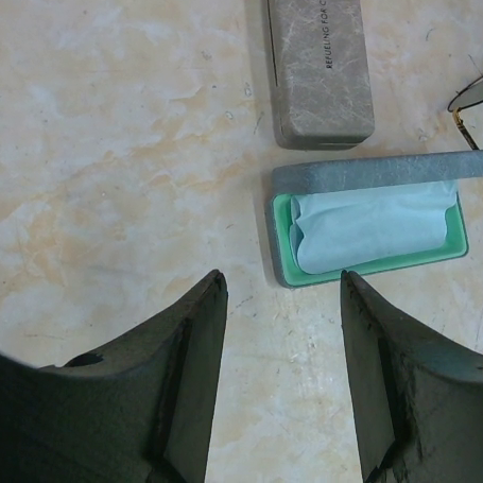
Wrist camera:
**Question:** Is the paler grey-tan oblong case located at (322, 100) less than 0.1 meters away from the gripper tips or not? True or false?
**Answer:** false

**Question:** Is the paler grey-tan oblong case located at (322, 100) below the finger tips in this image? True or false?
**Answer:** false

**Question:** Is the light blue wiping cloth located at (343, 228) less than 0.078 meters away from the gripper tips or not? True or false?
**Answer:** false

